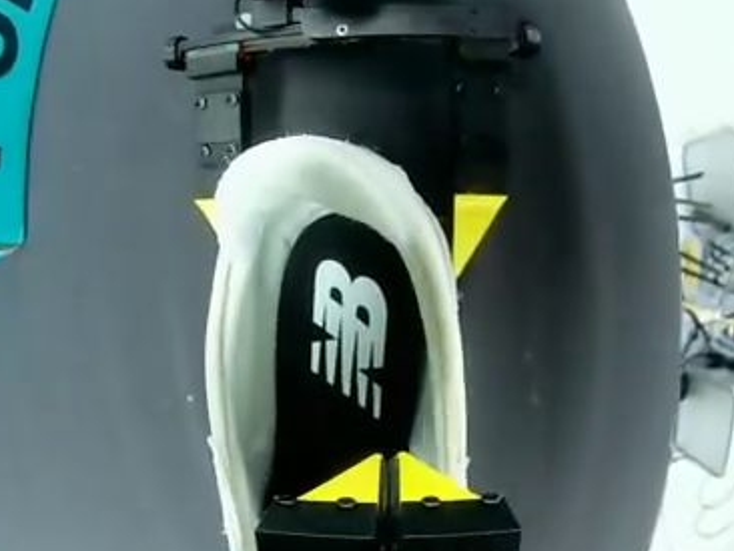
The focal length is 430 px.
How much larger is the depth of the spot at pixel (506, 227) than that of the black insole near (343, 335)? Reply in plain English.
The distance from the camera to the spot at pixel (506, 227) exceeds that to the black insole near (343, 335) by 3.1 centimeters.
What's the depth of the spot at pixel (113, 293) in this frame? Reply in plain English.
Along the camera's viewing axis, the spot at pixel (113, 293) is 20.8 centimeters out.
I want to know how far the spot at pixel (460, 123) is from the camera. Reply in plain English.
The camera is separated from the spot at pixel (460, 123) by 14.9 centimeters.
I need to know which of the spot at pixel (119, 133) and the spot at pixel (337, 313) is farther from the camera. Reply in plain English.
Comparing the spot at pixel (337, 313) and the spot at pixel (119, 133), the more distant object is the spot at pixel (119, 133).
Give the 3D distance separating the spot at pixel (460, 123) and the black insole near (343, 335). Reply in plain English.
The spot at pixel (460, 123) and the black insole near (343, 335) sit about 9.3 centimeters from each other.
